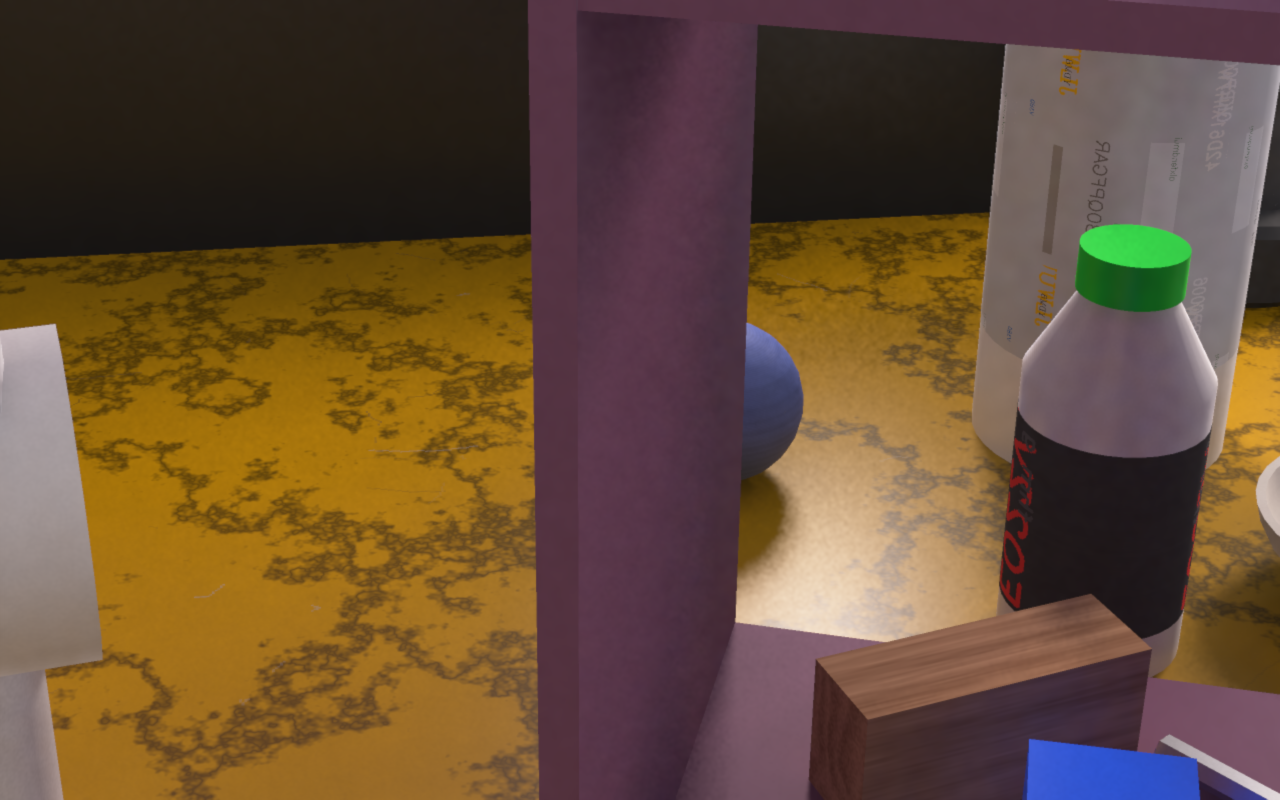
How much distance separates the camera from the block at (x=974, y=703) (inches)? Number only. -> 21.0
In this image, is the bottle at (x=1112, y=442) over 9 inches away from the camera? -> yep
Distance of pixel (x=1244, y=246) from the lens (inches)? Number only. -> 27.4
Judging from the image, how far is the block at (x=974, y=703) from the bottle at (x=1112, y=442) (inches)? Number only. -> 3.6
